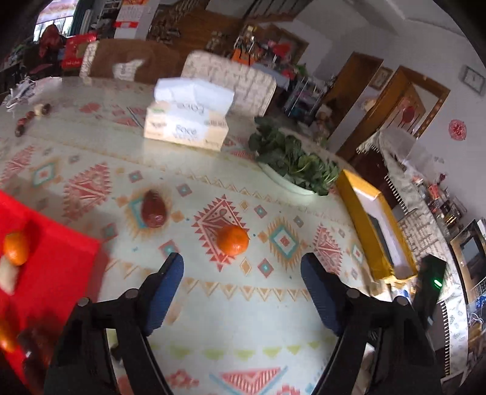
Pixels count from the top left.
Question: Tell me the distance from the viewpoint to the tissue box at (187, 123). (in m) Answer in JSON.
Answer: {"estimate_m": 0.267}

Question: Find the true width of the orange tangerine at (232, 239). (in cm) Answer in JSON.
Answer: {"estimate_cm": 3.5}

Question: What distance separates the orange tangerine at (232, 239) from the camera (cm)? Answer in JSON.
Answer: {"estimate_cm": 19.3}

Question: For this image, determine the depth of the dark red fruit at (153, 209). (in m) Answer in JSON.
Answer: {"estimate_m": 0.174}

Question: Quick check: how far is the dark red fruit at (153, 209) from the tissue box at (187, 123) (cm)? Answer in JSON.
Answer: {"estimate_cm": 16.3}

